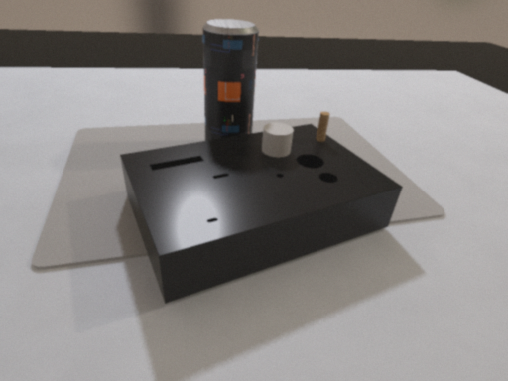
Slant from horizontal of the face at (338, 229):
90°
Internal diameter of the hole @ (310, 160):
0.025m
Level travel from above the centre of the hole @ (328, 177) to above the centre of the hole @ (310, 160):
0.028m
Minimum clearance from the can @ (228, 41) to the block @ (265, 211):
0.024m
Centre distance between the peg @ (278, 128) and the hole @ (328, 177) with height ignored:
0.059m
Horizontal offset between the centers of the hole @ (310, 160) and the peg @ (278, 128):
0.034m
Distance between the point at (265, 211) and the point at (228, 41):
0.168m
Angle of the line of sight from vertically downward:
56°
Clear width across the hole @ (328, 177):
0.016m
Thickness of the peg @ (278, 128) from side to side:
0.026m
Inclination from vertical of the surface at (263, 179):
90°
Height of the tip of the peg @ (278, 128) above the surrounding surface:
0.021m
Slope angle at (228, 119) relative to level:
90°
